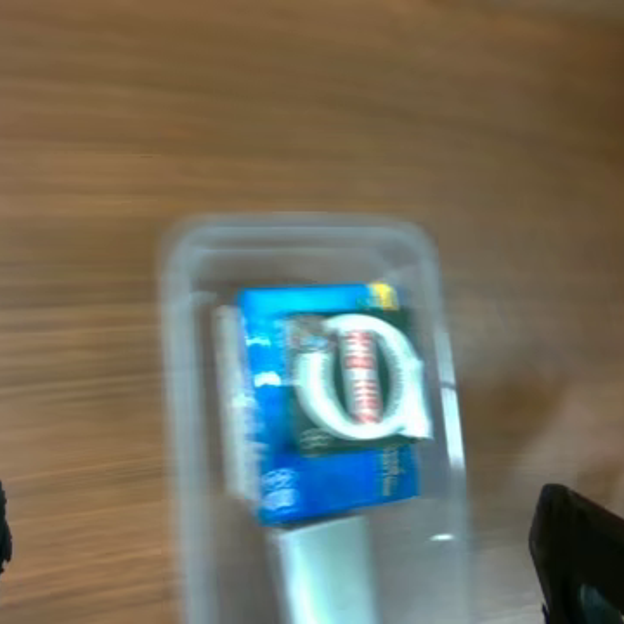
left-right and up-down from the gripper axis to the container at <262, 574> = Left: 0.6 cm, down: 21.1 cm
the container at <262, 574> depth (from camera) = 33.0 cm
